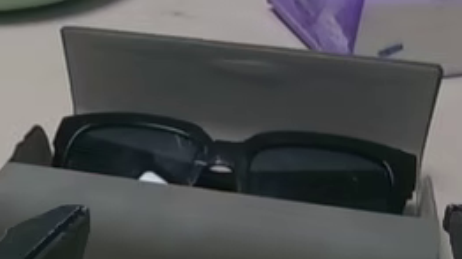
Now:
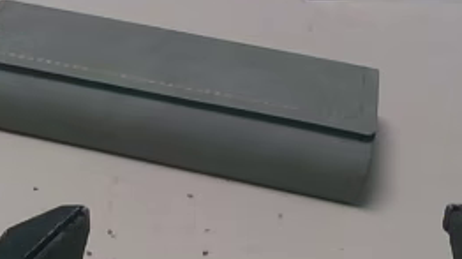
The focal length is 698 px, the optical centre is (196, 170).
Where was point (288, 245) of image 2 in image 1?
out of view
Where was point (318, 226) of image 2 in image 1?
out of view
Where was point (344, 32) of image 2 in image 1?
hidden
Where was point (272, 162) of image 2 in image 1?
out of view
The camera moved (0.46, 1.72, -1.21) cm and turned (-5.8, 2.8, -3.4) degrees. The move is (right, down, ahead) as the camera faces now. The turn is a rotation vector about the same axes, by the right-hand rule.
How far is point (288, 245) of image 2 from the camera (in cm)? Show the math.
Same point in image 1: out of view, so can't triangulate
Estimated depth ≈ 22.1 cm
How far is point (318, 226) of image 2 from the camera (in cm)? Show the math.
Same point in image 1: out of view, so can't triangulate
Estimated depth ≈ 23.0 cm
